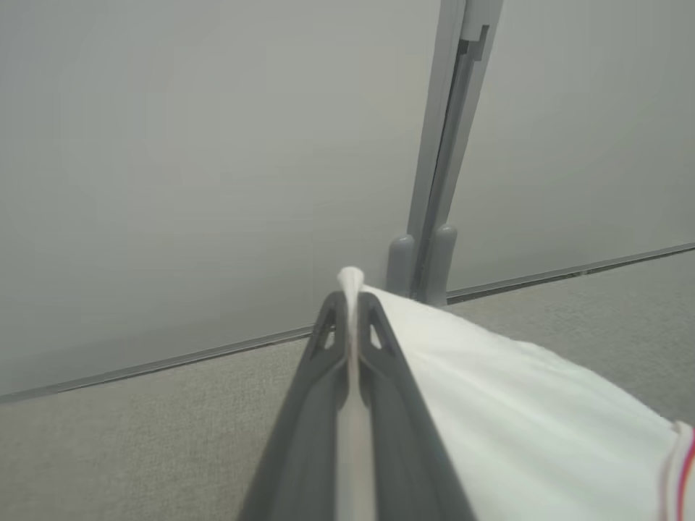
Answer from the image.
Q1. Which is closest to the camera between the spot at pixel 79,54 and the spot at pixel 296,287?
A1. The spot at pixel 79,54

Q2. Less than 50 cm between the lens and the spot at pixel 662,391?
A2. Yes

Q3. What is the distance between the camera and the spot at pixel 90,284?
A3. 39.4 cm

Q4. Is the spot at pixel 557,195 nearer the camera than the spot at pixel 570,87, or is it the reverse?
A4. The spot at pixel 570,87

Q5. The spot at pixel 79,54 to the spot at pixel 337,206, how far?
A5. 25.8 cm

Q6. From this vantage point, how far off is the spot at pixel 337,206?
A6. 41.1 cm

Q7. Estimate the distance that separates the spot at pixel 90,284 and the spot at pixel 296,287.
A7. 23.3 cm

